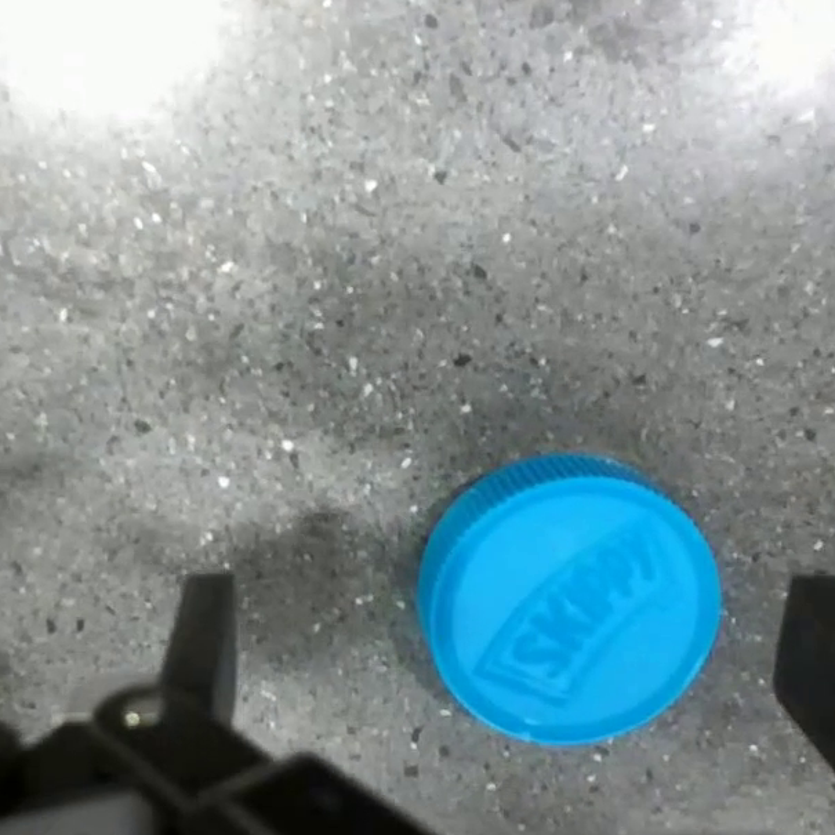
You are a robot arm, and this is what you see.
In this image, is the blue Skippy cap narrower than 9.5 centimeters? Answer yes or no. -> Yes
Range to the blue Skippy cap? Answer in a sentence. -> The camera is 24.0 centimeters from the blue Skippy cap.
